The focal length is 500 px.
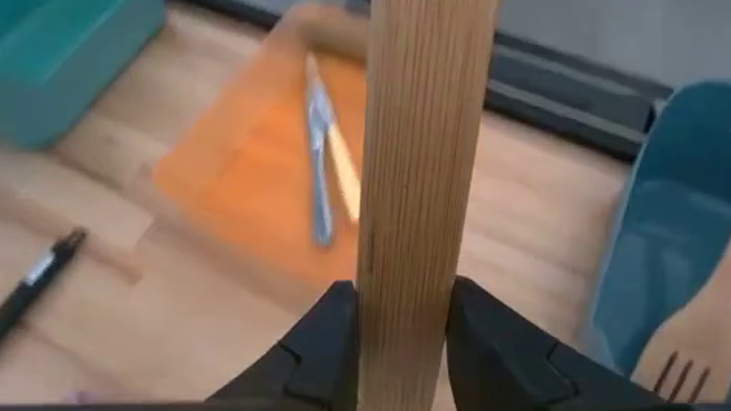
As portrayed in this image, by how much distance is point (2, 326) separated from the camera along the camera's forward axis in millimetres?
402

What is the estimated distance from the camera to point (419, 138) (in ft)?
0.296

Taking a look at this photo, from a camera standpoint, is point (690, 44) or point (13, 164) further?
point (690, 44)

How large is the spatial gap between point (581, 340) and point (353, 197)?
22.1 cm

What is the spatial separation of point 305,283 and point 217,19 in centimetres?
35.4

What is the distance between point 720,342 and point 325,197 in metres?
0.331

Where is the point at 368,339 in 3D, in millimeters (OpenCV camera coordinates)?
(1, 28, 104)

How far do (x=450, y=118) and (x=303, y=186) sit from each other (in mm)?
402

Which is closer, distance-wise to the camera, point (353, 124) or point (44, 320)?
point (44, 320)

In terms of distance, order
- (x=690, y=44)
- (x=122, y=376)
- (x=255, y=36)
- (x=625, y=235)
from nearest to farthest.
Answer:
1. (x=122, y=376)
2. (x=625, y=235)
3. (x=255, y=36)
4. (x=690, y=44)

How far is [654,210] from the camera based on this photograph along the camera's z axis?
45.9cm

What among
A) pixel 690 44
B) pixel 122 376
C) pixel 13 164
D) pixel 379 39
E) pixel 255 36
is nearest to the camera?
pixel 379 39

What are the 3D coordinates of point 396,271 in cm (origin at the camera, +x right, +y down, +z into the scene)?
(0.6, 1.3, 9.9)

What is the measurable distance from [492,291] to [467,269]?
28mm

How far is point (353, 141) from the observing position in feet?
1.667

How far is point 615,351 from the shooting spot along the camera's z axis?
40.3cm

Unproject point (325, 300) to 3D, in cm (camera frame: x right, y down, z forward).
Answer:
(-0.7, 1.8, 9.2)

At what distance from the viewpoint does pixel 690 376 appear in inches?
14.06

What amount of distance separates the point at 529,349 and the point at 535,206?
1.374ft

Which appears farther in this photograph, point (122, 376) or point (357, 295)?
point (122, 376)

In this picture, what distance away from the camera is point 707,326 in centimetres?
36.1

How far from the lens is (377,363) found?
0.107 meters

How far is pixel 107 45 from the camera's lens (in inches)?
20.24
